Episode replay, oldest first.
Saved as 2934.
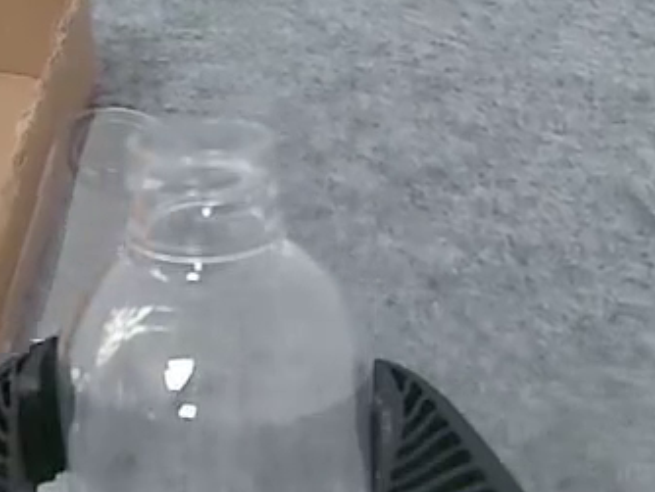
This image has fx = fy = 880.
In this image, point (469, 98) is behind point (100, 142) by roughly 86 mm.
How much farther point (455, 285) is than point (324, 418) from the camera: 166 mm.
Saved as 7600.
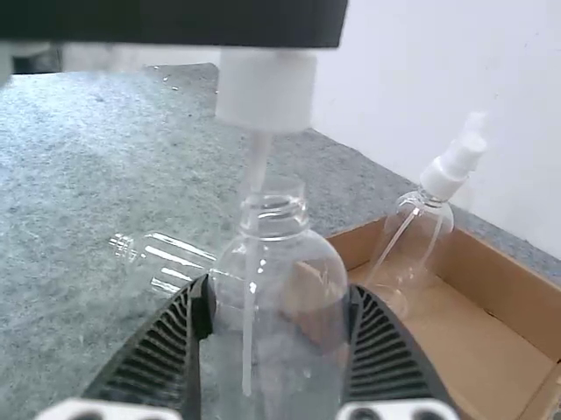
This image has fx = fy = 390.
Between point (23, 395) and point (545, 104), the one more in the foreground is point (23, 395).
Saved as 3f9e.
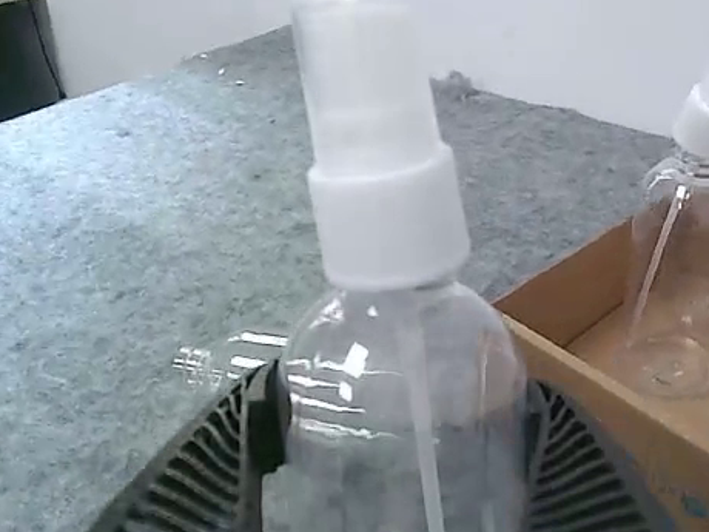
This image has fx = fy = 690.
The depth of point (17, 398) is 333 mm.
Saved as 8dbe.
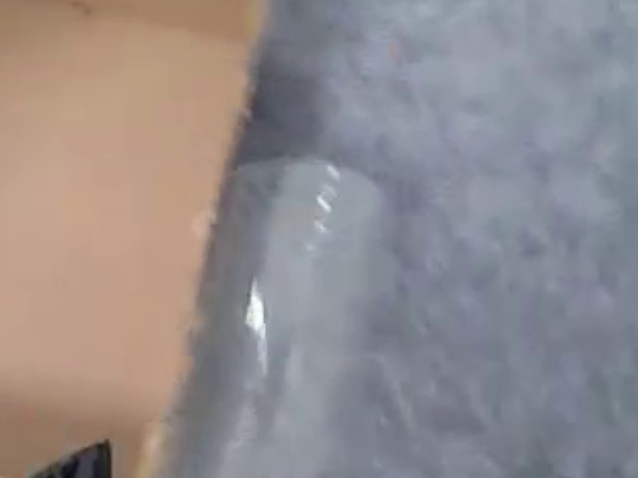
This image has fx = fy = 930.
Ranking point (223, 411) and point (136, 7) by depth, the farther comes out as point (136, 7).
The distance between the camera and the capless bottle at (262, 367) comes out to 257 mm.
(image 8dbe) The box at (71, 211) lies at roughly 273 mm from the camera.
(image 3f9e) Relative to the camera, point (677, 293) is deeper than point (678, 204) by 48 mm.
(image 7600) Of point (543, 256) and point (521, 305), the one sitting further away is point (543, 256).
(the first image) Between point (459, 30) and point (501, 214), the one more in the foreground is point (501, 214).
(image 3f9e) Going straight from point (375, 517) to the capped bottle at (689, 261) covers 196 mm.
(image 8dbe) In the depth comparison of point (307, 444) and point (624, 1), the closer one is point (307, 444).
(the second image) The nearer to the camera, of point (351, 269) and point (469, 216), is point (351, 269).
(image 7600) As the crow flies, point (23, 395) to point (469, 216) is 455 mm.
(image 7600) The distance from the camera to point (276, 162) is 491 mm.
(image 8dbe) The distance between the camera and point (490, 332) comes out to 270 mm.
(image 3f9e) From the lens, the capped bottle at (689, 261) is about 265 mm away.
